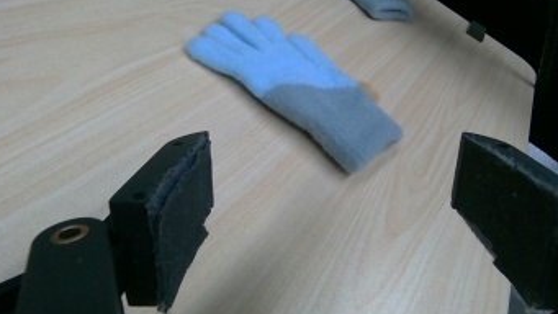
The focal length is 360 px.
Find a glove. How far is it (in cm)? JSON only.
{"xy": [275, 62], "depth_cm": 21.4}
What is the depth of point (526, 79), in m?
0.381
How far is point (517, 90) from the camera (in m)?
0.353
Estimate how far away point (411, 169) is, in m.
0.214
